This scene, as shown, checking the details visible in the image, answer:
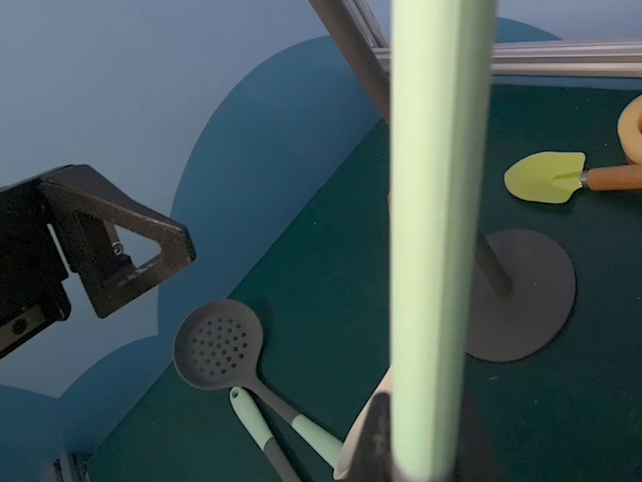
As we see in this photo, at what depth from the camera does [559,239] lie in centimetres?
46.4

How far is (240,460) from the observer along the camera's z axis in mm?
559

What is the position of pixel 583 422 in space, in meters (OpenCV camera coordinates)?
(0.206, 0.130, 0.363)

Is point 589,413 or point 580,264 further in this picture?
point 580,264

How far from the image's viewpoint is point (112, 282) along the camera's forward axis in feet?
0.789

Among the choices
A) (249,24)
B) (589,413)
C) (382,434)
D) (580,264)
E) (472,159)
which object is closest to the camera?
(472,159)

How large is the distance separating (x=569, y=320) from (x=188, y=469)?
17.26 inches

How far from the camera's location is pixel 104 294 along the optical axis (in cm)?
23.8

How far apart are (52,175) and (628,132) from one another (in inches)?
18.92

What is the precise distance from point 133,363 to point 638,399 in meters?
0.644

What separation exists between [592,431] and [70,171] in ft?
1.247

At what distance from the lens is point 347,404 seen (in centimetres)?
51.5

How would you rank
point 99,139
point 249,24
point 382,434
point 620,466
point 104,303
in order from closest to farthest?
1. point 382,434
2. point 104,303
3. point 620,466
4. point 99,139
5. point 249,24

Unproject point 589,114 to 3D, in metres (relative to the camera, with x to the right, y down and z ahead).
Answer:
(0.342, -0.147, 0.533)

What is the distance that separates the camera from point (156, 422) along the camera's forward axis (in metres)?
0.685

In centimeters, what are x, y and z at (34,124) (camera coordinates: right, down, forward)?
(-33.3, -13.5, 61.1)

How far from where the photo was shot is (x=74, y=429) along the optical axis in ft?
2.446

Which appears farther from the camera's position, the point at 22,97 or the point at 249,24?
the point at 249,24

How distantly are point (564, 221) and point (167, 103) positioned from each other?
536 millimetres

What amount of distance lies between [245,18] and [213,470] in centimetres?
54.7

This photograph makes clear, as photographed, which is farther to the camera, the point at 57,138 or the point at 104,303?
the point at 57,138

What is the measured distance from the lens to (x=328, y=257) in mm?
677

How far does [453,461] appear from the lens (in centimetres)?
7.5
